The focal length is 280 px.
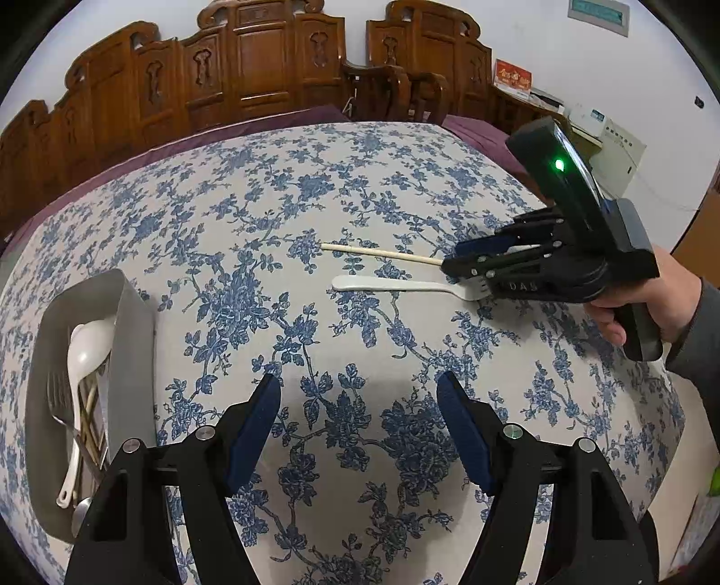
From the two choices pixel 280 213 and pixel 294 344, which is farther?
pixel 280 213

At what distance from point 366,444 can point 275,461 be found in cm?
5.8

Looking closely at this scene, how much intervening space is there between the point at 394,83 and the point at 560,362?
71.5cm

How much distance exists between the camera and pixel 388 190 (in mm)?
332

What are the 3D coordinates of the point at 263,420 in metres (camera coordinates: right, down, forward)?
(-0.038, 0.045, 0.097)

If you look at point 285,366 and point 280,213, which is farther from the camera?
point 280,213

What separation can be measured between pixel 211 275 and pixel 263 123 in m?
0.89

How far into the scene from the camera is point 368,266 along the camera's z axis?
0.806 ft

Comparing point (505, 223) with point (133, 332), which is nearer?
point (133, 332)

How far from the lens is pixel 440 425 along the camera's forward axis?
16.6cm

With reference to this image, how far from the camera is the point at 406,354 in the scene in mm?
196

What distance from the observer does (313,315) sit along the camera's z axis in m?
0.21

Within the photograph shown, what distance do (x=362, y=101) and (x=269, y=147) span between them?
571mm

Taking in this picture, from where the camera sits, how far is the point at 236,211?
0.29 meters

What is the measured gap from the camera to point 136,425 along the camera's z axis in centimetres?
12.0

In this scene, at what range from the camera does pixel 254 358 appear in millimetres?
186

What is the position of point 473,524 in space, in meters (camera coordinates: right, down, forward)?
(0.072, 0.138, 0.124)

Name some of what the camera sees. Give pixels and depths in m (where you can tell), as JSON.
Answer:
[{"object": "white soup spoon", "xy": [86, 351]}, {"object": "grey sleeve", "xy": [701, 343]}, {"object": "grey utensil tray", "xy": [134, 360], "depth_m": 0.144}, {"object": "tabletop", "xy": [315, 216], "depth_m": 0.286}, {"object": "metal fork", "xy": [56, 395]}]
